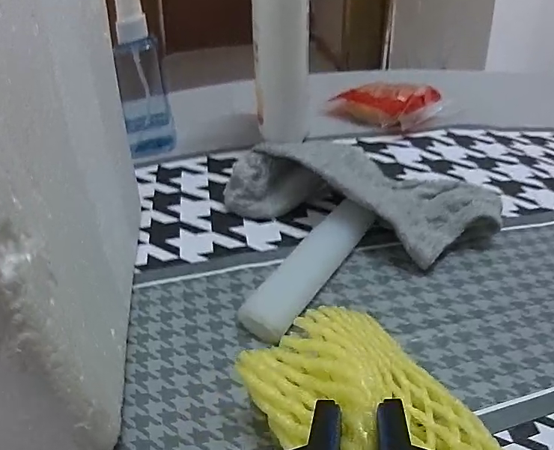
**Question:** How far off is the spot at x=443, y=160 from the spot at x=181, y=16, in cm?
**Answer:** about 365.5 centimetres

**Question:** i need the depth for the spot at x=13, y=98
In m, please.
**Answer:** about 0.105 metres

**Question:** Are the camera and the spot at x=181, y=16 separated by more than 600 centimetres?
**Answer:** no

